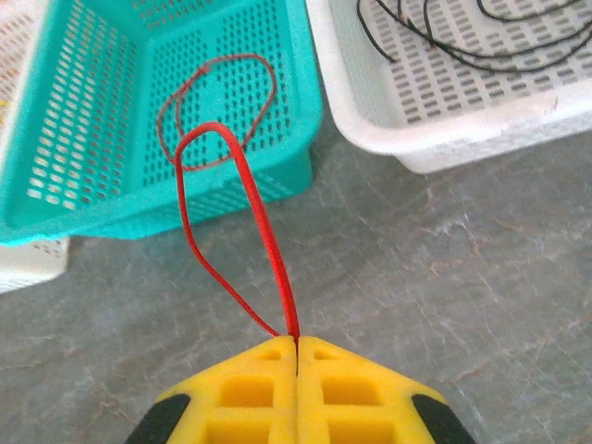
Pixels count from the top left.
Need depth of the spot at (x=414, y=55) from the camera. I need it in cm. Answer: 31.7 cm
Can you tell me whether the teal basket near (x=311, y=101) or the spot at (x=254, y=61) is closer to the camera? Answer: The teal basket near (x=311, y=101)
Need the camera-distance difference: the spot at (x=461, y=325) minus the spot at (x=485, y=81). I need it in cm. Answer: -5.1 cm
